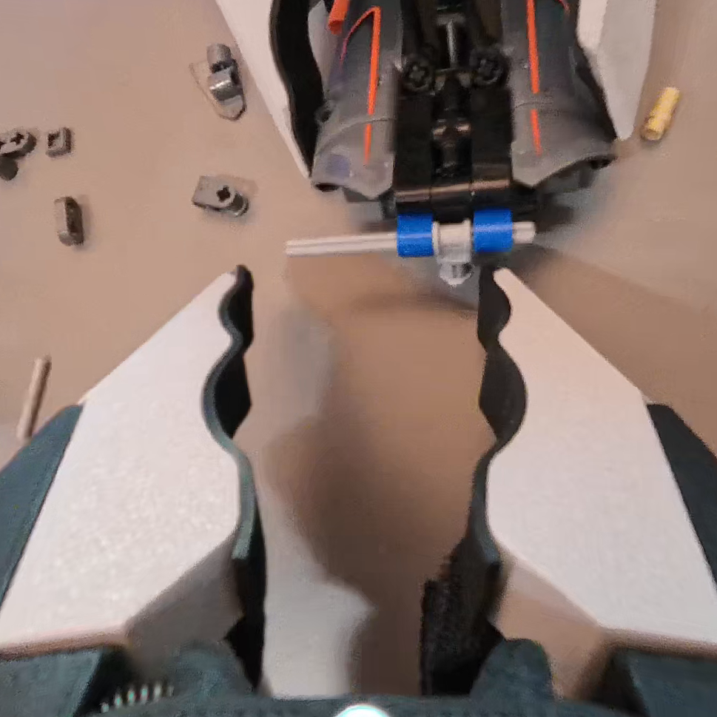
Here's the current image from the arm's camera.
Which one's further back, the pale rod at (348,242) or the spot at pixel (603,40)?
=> pale rod at (348,242)
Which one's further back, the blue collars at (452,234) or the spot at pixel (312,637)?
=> spot at pixel (312,637)
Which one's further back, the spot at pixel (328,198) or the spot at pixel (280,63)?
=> spot at pixel (328,198)
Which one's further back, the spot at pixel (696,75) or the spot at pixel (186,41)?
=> spot at pixel (186,41)
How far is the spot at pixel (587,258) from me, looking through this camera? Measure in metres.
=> 0.146
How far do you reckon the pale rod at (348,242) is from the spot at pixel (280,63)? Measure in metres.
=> 0.046
